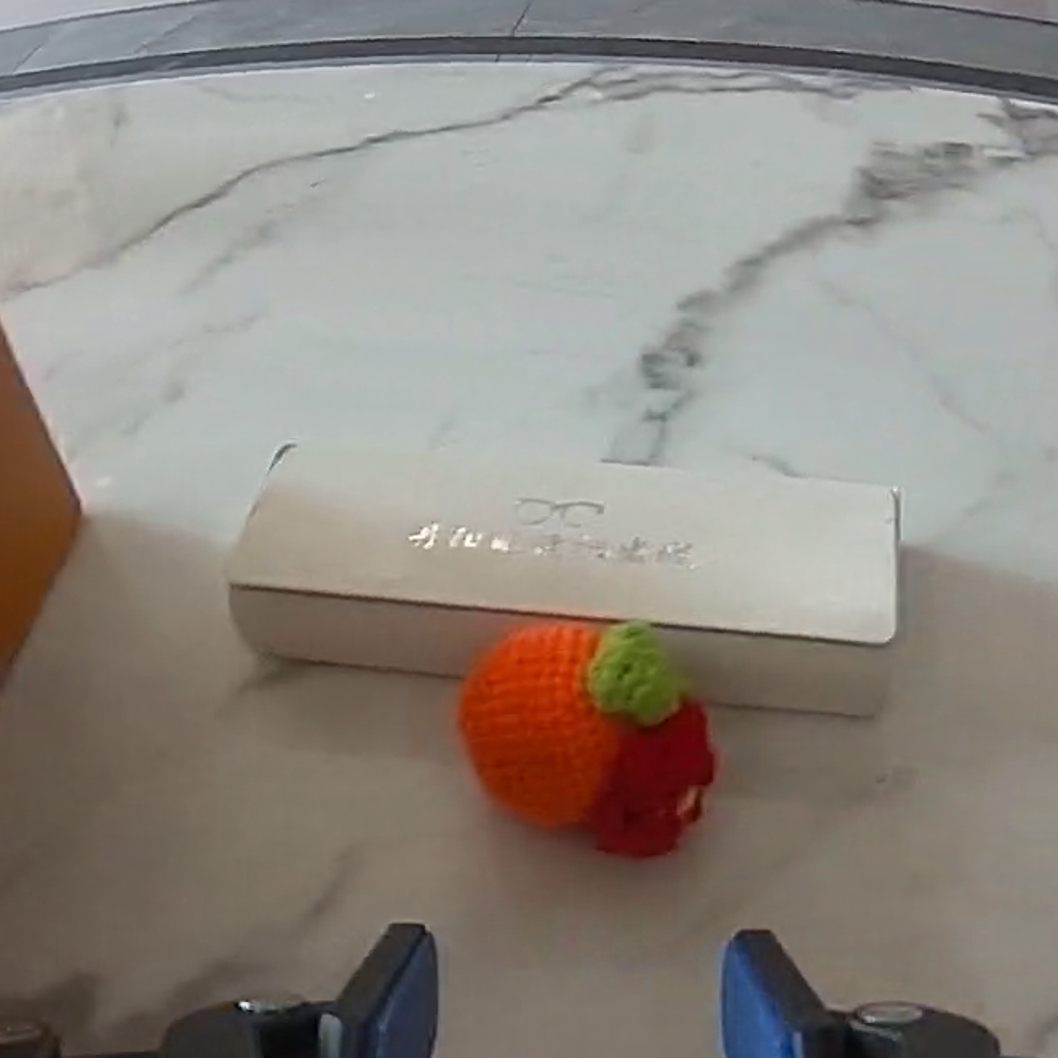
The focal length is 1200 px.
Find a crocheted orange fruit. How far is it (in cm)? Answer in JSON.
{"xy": [582, 729], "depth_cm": 23.2}
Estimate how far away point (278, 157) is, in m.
0.442
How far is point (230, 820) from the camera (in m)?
0.265
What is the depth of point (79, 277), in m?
0.404
